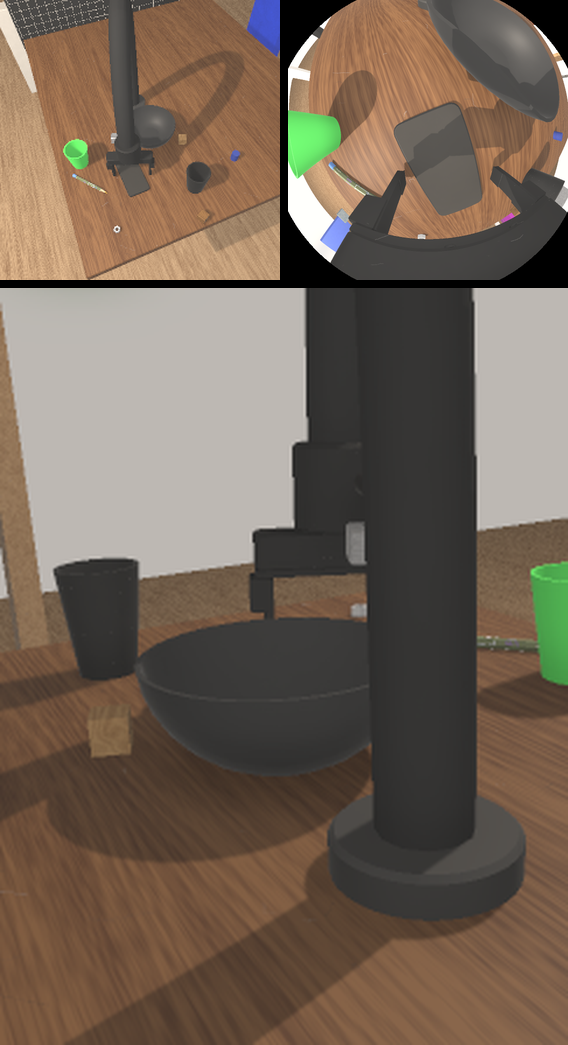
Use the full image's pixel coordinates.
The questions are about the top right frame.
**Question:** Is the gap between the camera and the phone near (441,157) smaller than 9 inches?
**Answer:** yes

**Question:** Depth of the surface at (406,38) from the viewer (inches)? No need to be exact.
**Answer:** 3 inches

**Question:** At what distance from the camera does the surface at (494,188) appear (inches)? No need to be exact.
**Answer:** 5 inches

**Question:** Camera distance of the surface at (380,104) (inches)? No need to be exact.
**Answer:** 4 inches

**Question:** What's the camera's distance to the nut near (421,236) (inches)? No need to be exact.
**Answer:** 5 inches

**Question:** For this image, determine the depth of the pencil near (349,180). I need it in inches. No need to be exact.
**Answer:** 4 inches

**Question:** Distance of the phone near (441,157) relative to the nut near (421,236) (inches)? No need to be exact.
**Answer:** 7 inches

